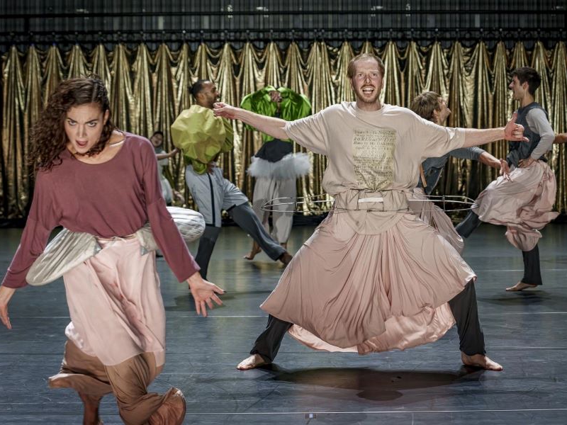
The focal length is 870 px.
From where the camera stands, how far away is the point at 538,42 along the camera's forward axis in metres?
11.0

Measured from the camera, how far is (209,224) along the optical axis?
5759mm

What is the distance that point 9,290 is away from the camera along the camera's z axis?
8.20 ft

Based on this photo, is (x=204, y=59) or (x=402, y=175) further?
(x=204, y=59)

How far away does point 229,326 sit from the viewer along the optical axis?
4562 millimetres

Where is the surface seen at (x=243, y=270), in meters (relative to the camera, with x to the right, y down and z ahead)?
(-0.32, 0.46, 6.89)

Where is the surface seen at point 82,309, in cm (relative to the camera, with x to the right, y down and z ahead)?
(-57, 28, 248)

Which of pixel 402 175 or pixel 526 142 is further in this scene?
pixel 526 142

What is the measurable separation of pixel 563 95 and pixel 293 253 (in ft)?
17.0

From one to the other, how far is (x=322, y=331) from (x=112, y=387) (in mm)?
1110

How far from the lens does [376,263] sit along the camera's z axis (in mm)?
3405

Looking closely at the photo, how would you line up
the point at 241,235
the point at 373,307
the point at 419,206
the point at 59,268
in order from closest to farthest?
the point at 59,268, the point at 373,307, the point at 419,206, the point at 241,235

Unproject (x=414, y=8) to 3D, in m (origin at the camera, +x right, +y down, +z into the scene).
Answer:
(1.70, -2.65, 11.25)

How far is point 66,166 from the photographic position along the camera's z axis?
8.06ft

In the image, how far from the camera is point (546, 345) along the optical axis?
400cm

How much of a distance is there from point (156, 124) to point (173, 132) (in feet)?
18.4

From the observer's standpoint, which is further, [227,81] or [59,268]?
[227,81]

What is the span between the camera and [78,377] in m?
2.53

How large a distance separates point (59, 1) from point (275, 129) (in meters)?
8.83

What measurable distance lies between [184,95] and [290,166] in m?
4.22

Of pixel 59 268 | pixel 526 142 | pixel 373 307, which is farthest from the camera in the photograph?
pixel 526 142

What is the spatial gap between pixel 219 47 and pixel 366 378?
27.4ft

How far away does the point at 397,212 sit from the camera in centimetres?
345
